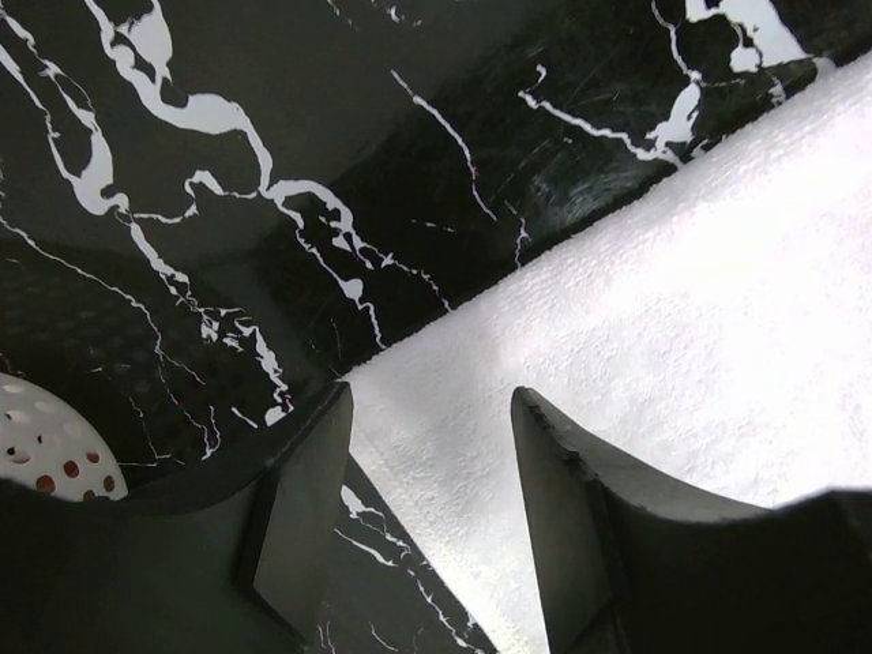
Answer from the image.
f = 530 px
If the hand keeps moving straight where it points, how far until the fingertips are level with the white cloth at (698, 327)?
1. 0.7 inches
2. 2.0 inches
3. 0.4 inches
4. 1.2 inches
4

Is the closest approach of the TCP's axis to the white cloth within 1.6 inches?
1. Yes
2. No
2

